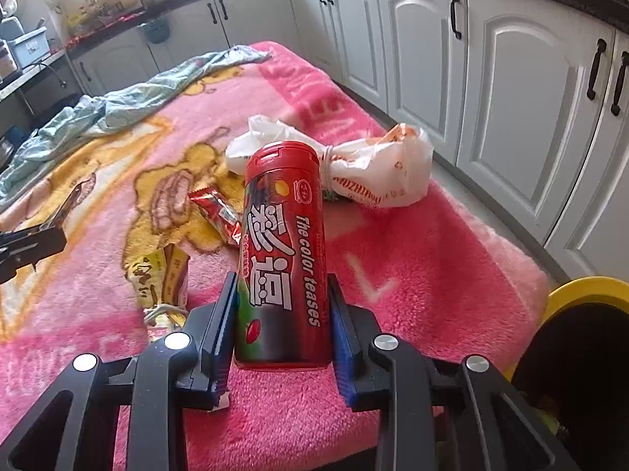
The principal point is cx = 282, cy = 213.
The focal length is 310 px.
(1) Give the position of the red candy tube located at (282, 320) in the camera frame (x right, y up, z backward), in mm.
Solution: (0, -35, -92)
